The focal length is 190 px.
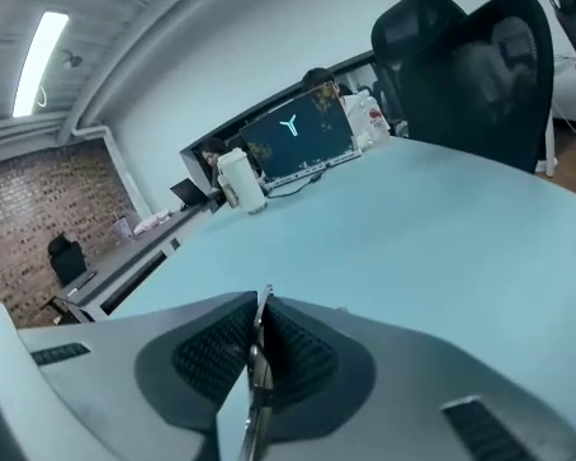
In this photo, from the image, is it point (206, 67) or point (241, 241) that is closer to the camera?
point (241, 241)

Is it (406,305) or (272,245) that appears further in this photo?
(272,245)

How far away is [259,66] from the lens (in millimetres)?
1376

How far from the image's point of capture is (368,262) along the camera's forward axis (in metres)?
0.23

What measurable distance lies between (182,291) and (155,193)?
8.012ft

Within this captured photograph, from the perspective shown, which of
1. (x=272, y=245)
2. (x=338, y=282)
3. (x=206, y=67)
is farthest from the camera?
(x=206, y=67)

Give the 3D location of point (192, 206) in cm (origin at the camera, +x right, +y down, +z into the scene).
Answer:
(-69.7, -15.9, 127.8)

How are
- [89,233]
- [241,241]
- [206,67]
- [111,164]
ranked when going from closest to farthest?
[241,241]
[206,67]
[89,233]
[111,164]

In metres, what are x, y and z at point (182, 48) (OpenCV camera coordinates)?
(-1.085, -1.869, 1.242)

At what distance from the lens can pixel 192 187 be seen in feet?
3.58

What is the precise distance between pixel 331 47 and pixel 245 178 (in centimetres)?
175.2

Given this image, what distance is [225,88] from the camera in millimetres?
1497

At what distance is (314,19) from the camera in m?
1.09

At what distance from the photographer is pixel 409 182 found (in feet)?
1.09

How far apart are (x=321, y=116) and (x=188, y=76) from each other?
1.90 m

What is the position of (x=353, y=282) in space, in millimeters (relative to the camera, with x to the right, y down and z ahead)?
(72, 58, 211)

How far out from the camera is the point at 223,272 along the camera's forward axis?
0.34m

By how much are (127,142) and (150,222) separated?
5.167 feet

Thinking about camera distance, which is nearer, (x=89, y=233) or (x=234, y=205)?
(x=234, y=205)

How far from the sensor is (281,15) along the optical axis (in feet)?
3.53

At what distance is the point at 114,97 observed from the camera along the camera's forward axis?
1.47 m

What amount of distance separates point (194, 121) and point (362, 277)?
219.1 centimetres

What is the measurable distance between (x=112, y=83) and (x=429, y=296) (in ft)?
8.52
